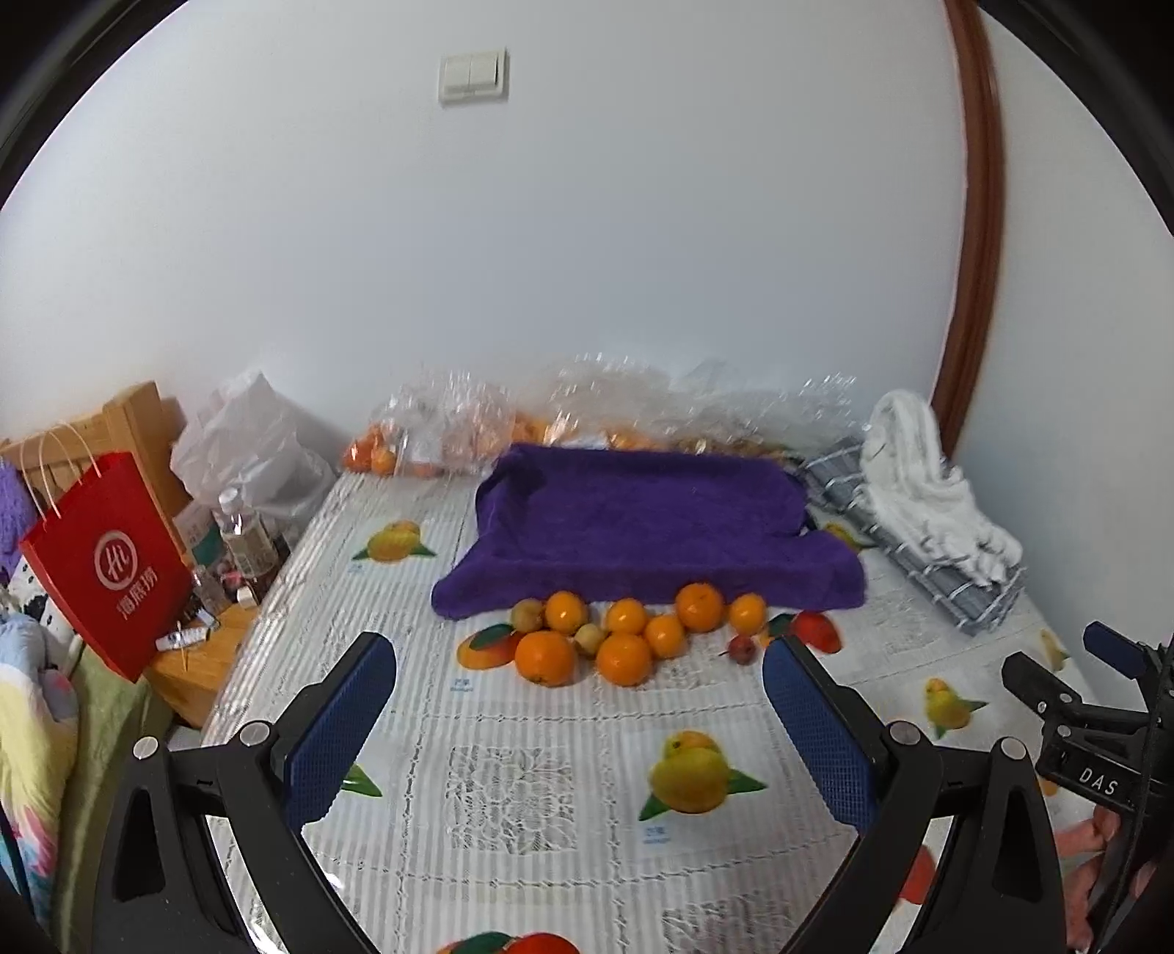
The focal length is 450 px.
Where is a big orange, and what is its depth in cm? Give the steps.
Position in the image: (698, 604)
Edges: (699, 583), (699, 632)
Size in pixels = 632 - 583 = 49 px
Real size ≈ 4.0 cm
Depth = focal length * real size / size in pixels = 450 * 4.0 / 49 = 36.7 cm
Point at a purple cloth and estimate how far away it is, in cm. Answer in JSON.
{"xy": [596, 525], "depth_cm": 46.2}
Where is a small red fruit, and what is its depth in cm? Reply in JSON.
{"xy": [817, 630], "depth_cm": 35.3}
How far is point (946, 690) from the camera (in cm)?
28.2
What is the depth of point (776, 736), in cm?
27.1
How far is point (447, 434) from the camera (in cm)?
51.5
